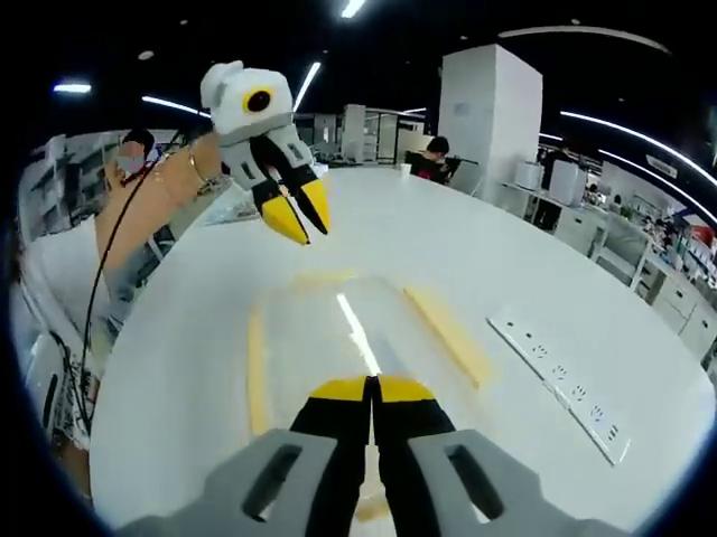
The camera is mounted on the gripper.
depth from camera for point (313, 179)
8.0 inches
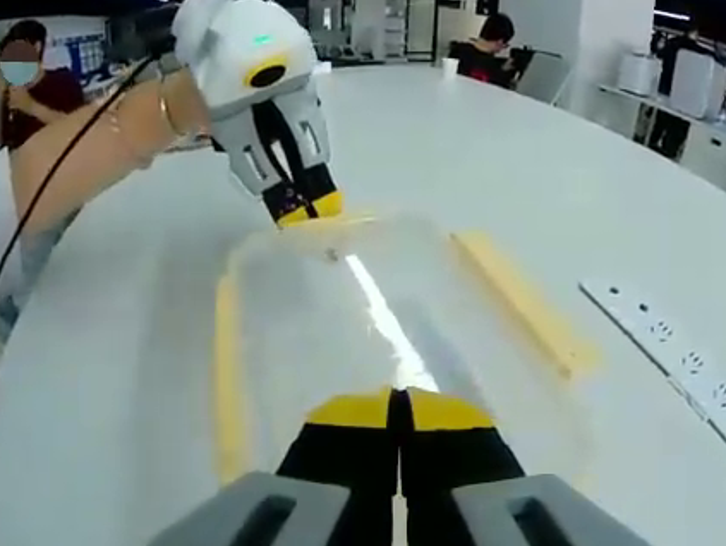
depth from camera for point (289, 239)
14.7 inches
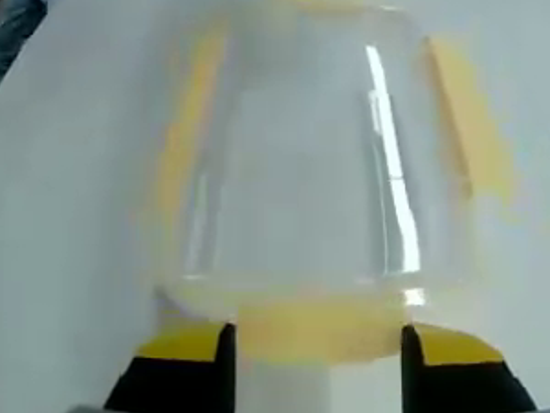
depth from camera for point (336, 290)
8.9 inches
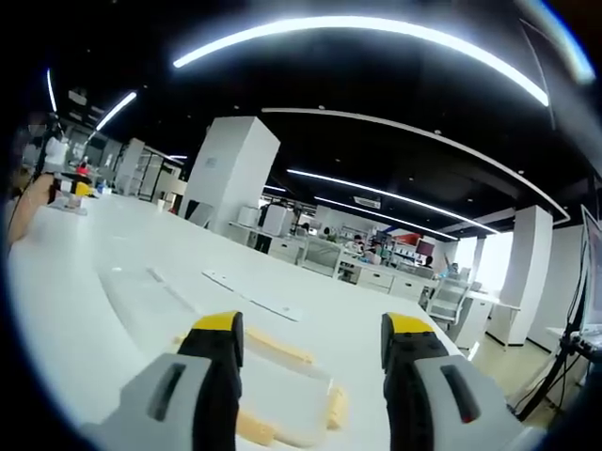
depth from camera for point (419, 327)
3.2 inches
